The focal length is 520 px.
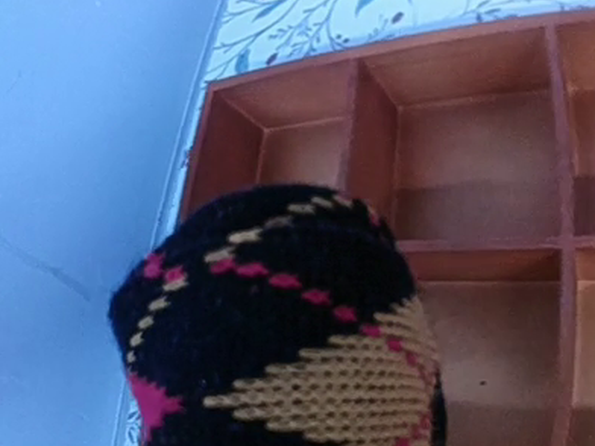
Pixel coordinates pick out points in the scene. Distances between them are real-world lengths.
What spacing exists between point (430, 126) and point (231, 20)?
0.19 metres

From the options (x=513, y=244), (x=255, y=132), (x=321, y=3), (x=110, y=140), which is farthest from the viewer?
(x=110, y=140)

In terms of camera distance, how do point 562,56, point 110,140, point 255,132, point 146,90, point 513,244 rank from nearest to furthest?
point 513,244, point 562,56, point 255,132, point 110,140, point 146,90

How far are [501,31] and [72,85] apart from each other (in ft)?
0.93

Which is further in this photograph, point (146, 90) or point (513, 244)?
point (146, 90)

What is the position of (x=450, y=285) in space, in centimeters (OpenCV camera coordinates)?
(6.3, 2.6, 20.8)

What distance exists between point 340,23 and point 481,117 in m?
0.12

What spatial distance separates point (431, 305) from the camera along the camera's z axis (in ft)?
0.69

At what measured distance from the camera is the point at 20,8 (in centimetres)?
29.4

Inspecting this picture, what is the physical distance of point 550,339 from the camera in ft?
0.59

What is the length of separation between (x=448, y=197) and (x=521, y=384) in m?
0.09

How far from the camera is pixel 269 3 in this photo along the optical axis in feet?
1.11

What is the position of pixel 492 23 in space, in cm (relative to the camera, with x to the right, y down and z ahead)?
(7.7, -7.9, 18.5)

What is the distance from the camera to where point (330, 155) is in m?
0.26

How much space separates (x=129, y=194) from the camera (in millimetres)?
377

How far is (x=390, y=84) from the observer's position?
0.756 ft

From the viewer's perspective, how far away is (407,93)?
0.770 feet

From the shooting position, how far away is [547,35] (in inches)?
6.74

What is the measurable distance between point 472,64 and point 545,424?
14.8 cm

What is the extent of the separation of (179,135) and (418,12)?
0.22 metres

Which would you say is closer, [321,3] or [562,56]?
[562,56]

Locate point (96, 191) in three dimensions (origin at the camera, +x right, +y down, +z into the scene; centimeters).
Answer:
(-14.4, -2.3, 35.2)

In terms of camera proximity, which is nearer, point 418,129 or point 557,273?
point 557,273
